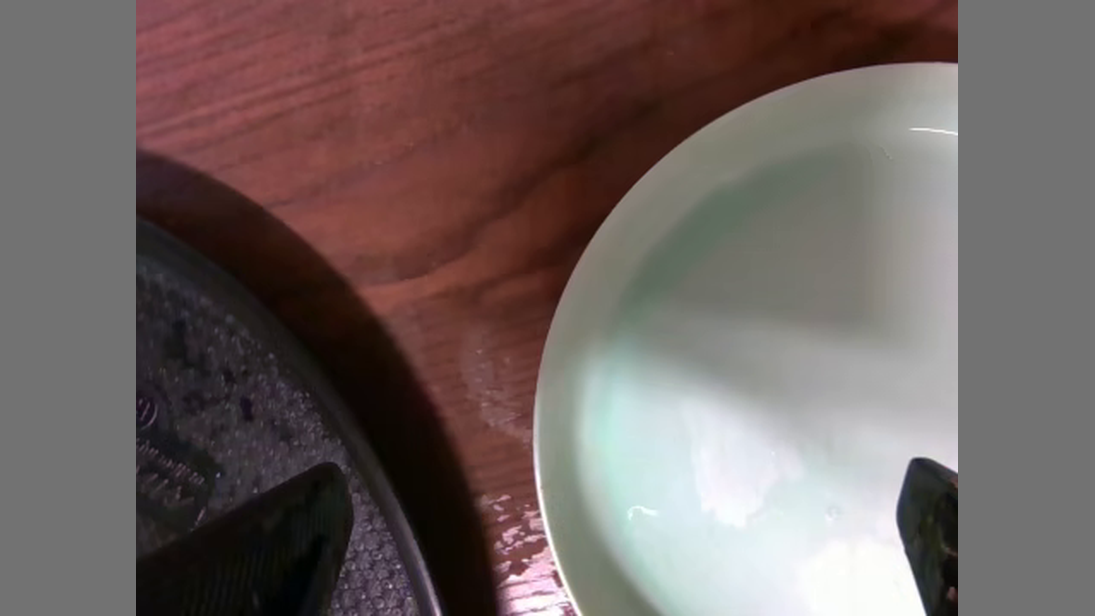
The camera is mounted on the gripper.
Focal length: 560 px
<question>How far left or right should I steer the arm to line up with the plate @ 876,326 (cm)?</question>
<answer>I'd say 7.4 cm right.</answer>
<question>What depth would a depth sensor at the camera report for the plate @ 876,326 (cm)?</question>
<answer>15.7 cm.</answer>
